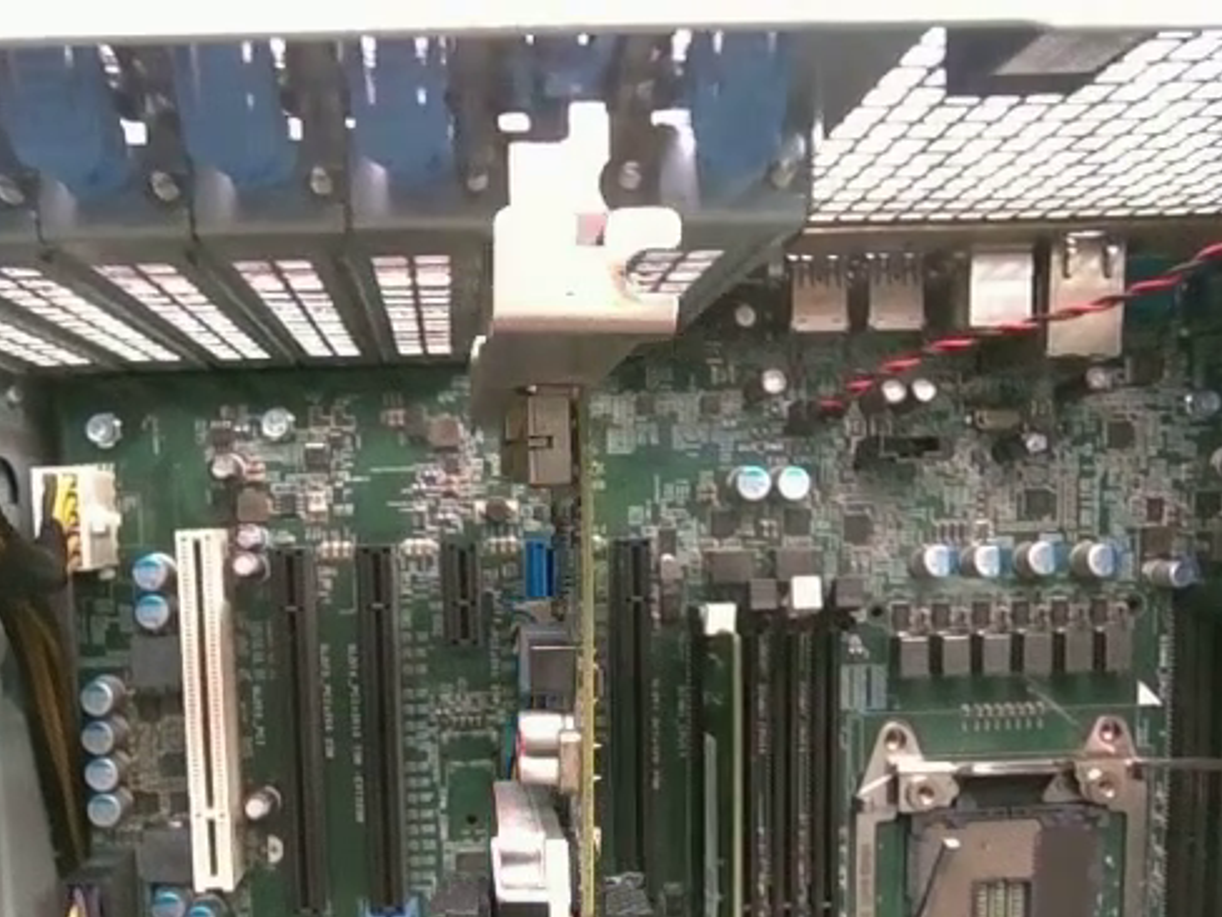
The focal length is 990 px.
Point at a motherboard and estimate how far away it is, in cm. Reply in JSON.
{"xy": [890, 602], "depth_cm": 24.5}
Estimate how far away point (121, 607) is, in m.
0.24
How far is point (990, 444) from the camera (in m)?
0.24
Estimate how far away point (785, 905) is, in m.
0.25
